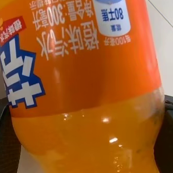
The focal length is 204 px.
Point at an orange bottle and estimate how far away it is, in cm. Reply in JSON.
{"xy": [78, 62], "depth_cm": 6.2}
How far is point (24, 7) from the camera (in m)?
0.064
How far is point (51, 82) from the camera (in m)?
0.063
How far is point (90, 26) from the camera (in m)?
0.061
